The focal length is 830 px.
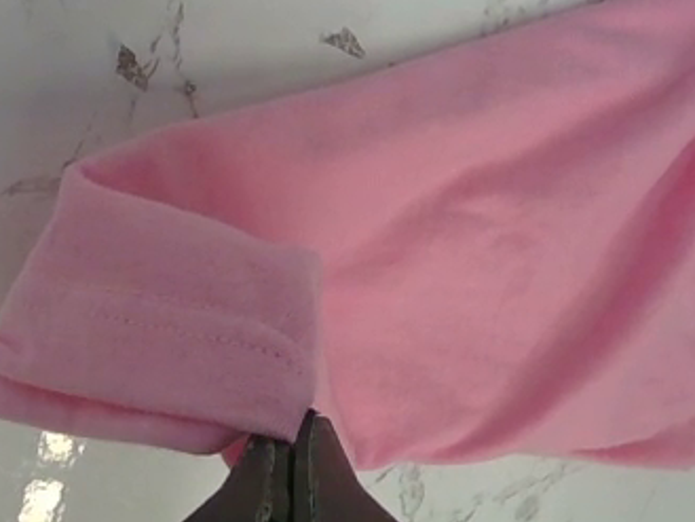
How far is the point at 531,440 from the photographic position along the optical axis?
29.5 centimetres

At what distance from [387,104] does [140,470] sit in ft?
0.436

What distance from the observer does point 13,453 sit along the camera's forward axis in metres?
0.227

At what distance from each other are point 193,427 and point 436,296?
0.135 metres

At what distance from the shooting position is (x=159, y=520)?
25.8 cm

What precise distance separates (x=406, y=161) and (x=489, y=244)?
0.041m

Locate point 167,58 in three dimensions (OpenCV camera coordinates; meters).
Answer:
(-0.047, -0.053, 0.218)

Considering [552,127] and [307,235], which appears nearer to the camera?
[307,235]

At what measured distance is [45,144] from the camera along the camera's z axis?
0.684 feet

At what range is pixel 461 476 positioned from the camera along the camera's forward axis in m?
0.321

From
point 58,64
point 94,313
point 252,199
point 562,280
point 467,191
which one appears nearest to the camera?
point 94,313

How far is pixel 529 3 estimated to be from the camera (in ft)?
0.889

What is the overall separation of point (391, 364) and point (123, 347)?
13.3 centimetres

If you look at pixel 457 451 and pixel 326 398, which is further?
pixel 457 451

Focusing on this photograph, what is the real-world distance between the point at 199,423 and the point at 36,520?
125 mm

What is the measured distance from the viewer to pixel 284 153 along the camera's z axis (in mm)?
228

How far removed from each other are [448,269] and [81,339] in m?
0.141

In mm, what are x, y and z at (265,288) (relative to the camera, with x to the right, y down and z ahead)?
(-16, 5, 156)

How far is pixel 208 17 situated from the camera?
0.221m

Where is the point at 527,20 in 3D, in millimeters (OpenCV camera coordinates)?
(56, -76, 273)

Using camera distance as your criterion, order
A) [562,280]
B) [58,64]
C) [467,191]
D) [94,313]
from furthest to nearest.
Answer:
[562,280] → [467,191] → [58,64] → [94,313]

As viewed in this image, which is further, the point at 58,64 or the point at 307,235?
the point at 307,235

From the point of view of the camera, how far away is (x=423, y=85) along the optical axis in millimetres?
248
